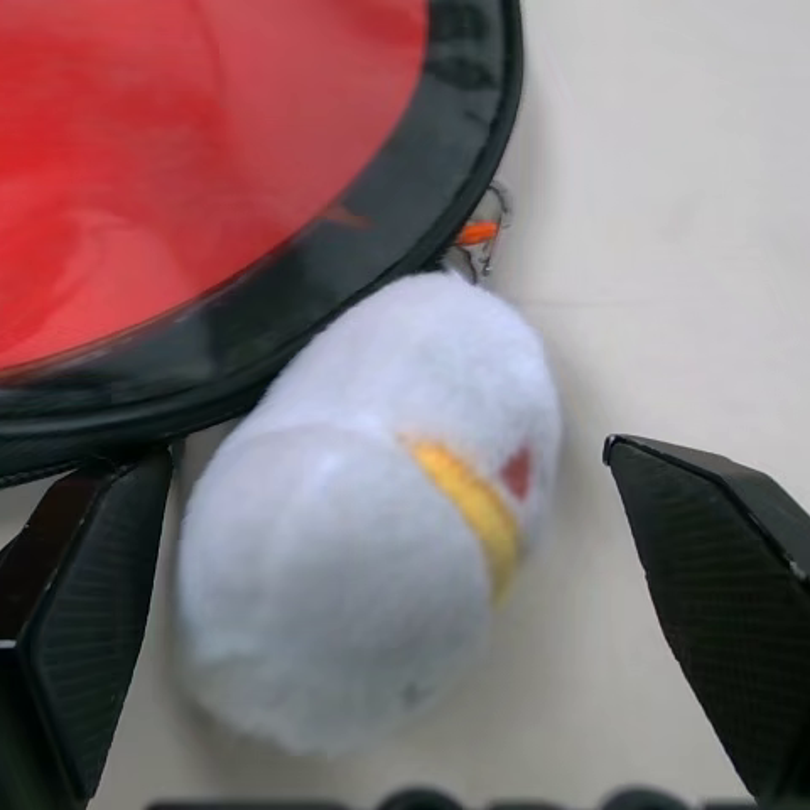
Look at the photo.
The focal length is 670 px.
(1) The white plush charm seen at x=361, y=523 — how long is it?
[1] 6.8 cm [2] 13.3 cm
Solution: 1
